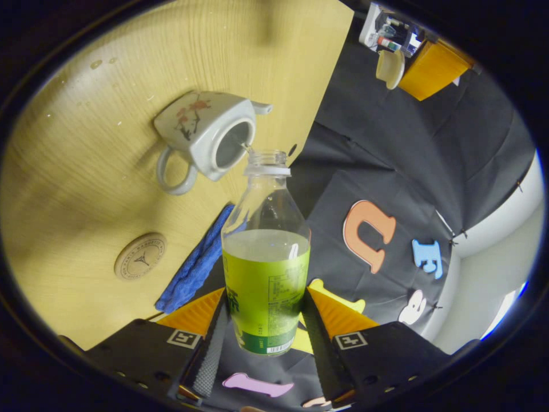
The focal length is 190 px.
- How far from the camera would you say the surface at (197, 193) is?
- approx. 0.263 m
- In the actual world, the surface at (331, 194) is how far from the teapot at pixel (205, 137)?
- approx. 0.779 m
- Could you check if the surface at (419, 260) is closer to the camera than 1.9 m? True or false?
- true
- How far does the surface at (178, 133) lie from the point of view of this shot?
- approx. 0.097 m
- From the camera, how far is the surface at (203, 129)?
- approx. 0.094 m
